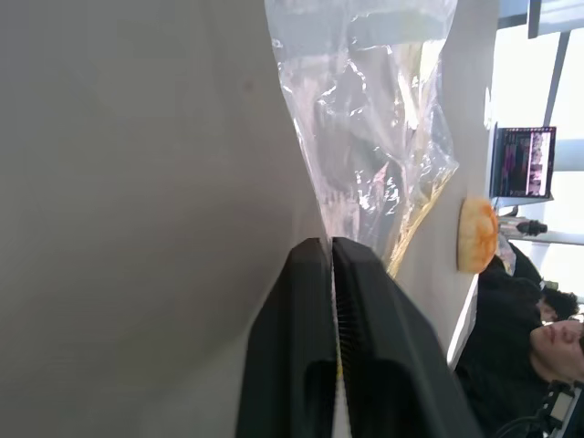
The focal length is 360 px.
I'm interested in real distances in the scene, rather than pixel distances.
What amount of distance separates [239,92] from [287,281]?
0.050 m

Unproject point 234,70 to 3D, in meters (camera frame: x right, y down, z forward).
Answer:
(-0.014, -0.038, 0.090)

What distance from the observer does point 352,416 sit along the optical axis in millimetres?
67

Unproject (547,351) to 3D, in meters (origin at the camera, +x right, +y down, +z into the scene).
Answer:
(0.637, 0.322, 0.893)

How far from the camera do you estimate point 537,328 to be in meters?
0.912

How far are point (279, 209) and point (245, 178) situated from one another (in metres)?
0.013

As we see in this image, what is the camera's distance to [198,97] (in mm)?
83

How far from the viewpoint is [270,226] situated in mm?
98

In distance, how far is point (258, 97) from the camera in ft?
0.313

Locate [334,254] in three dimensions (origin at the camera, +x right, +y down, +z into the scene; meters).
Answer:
(0.010, 0.008, 0.087)

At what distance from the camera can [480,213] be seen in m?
0.405

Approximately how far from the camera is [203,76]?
83mm

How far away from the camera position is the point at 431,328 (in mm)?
67

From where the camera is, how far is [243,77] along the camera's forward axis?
92 mm

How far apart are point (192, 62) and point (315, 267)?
5.4 cm
